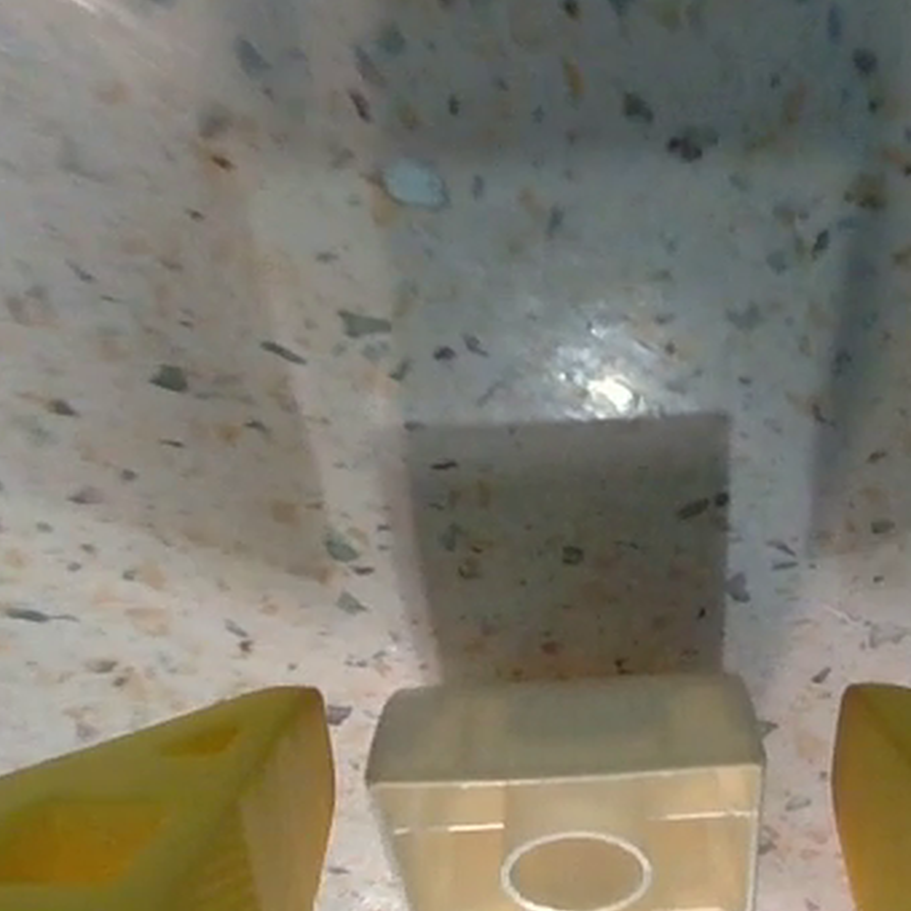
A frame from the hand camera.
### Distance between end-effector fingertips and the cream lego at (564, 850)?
0.4 inches

